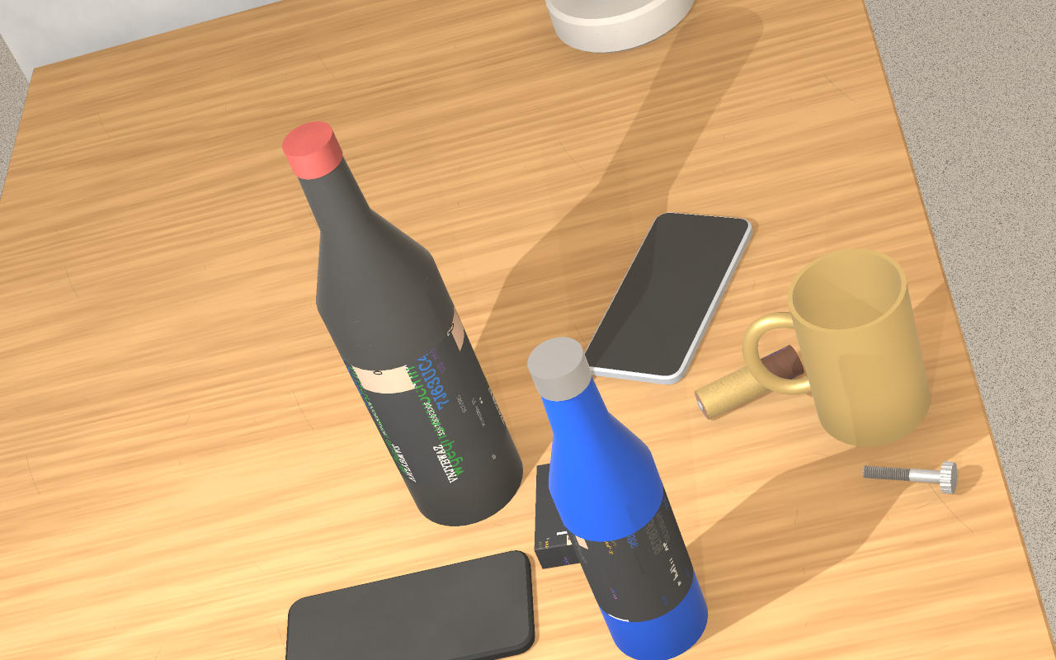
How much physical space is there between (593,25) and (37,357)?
1.690ft

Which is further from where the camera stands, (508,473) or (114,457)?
(114,457)

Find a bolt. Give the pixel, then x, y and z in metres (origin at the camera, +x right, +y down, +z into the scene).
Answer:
(917, 475), at (0.235, 0.088, 1.150)

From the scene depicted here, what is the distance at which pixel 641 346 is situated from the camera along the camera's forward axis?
1.302 m

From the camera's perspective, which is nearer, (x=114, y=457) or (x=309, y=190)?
(x=309, y=190)

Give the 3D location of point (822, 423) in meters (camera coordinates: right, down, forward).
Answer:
(0.187, 0.060, 1.213)

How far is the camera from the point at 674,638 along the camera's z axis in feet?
3.650

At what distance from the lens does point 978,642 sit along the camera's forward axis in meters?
1.071

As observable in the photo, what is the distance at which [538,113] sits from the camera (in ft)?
5.037

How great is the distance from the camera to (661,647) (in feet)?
3.656

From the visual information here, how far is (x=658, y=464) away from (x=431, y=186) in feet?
1.235

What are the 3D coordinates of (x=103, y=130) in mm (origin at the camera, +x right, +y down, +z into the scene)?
(-378, -177, 1701)

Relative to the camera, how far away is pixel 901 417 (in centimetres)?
117.9

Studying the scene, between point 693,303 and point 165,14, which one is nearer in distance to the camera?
point 693,303

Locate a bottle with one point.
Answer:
(404, 345)

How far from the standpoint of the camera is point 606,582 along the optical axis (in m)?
1.077

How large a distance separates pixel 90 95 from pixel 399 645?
77.3 centimetres

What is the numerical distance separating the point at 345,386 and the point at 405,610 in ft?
0.747

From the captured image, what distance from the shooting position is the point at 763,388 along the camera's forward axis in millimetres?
1239
